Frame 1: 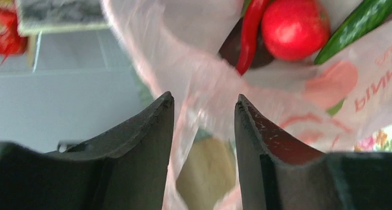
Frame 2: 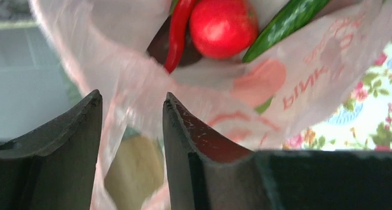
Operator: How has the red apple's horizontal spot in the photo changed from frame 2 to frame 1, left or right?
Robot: right
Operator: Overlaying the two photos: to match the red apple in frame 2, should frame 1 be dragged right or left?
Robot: left
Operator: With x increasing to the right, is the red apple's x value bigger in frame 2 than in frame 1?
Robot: no
